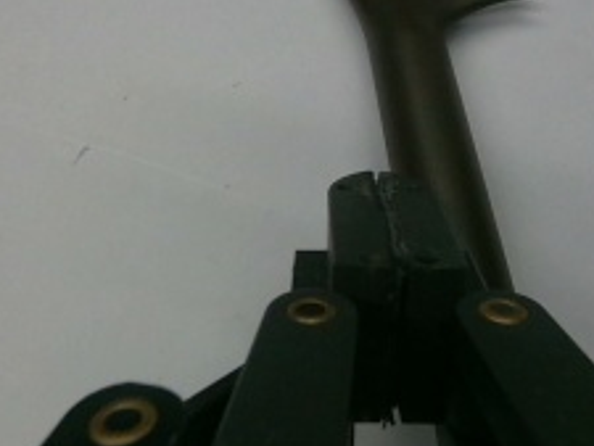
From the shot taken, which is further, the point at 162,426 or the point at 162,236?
the point at 162,236

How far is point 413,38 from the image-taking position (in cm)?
12.4

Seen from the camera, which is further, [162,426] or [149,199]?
[149,199]

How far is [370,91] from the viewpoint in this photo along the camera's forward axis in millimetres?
145

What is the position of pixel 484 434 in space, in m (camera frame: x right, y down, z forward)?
(0.021, 0.024, 0.066)

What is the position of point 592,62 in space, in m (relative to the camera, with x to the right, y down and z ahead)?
(0.074, -0.040, 0.137)

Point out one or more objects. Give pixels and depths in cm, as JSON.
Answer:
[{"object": "comb", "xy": [421, 27], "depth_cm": 12.7}]

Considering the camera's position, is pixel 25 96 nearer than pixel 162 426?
No

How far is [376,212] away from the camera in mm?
87

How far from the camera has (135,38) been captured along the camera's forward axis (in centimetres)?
16.6

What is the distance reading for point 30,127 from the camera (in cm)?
15.9

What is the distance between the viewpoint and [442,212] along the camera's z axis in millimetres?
85

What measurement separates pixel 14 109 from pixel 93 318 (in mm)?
69

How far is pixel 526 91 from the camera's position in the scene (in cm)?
13.7

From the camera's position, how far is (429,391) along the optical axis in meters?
0.078

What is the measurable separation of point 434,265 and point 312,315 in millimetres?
17

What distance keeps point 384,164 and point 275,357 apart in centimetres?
7.4
